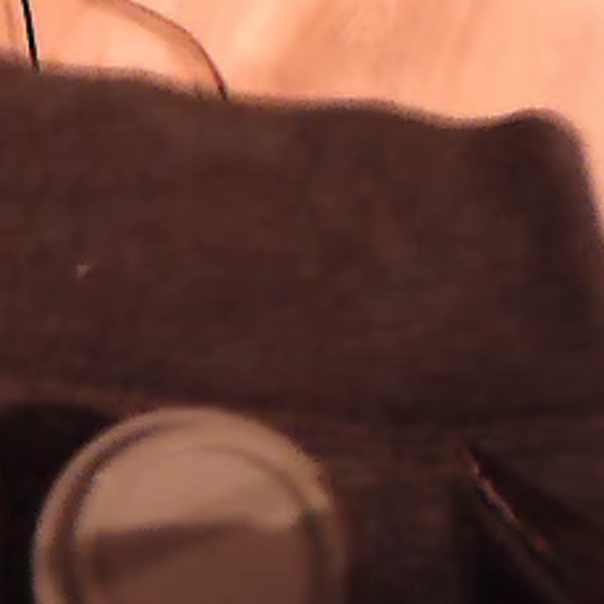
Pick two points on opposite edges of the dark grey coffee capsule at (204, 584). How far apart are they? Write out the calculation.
True size ≈ 3.4 cm
Edge pixels: (30, 584), (355, 584)
Size in the image = 355 - 30 = 325 px
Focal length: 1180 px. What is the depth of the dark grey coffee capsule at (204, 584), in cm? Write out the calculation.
Distance from the camera = focal length · true size / size in the image = 1180 · 3.4 / 325 = 12.3 cm
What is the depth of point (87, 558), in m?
0.12
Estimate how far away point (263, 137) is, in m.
0.20
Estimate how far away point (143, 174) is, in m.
0.19
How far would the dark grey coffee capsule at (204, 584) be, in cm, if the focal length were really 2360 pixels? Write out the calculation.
Distance from the camera = focal length · true size / size in the image = 2360 · 3.4 / 325 = 24.7 cm
